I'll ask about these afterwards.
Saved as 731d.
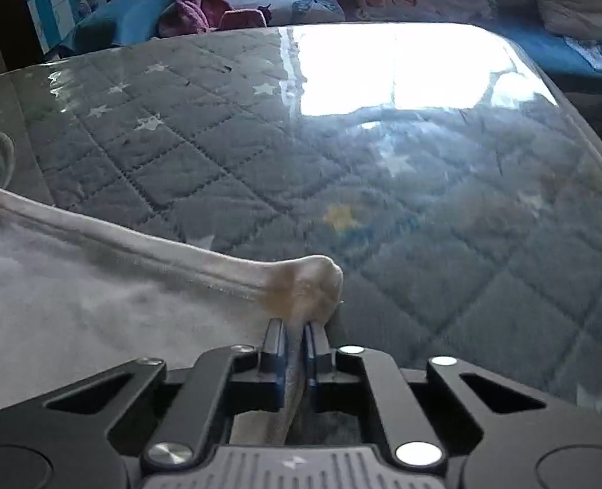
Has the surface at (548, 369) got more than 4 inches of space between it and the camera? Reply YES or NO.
YES
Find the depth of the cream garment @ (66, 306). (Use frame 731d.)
7.7 inches
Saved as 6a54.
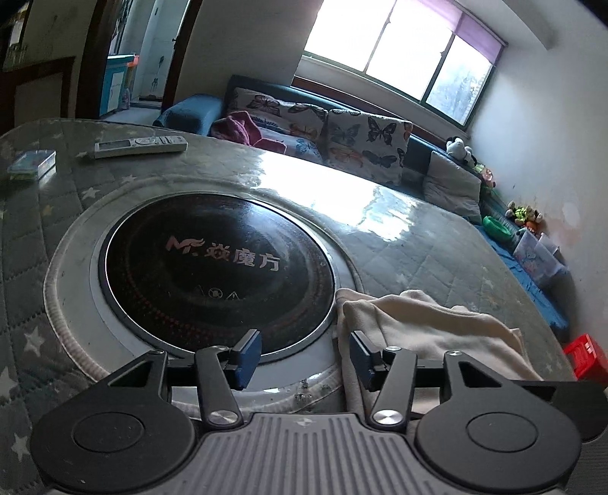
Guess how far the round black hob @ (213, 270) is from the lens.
9.6 inches
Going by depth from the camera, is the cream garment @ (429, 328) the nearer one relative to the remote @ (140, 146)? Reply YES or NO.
YES
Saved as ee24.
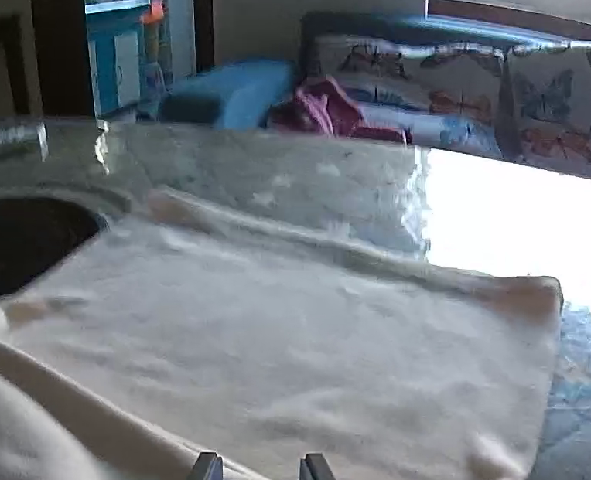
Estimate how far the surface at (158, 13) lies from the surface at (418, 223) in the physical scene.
143.4 inches
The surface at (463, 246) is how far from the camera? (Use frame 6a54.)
20.3 inches
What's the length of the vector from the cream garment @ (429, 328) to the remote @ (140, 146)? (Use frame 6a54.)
17.8 inches
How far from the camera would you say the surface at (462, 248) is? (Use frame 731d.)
8.3 inches
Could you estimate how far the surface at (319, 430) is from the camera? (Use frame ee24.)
8.8 inches
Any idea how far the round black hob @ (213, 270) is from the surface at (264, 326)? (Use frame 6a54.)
2.8 inches
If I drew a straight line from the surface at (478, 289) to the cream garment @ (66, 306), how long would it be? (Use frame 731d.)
8.2 inches
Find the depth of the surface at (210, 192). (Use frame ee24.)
18.2 inches
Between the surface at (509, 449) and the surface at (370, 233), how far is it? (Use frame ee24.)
8.2 inches
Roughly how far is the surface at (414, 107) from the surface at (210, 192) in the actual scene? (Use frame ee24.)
54.0 inches
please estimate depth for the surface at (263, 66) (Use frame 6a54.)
59.6 inches
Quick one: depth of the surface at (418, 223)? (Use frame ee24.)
16.3 inches
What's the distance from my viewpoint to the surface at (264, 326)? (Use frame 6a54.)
8.6 inches
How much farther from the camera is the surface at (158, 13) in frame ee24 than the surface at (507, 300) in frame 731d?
133.4 inches
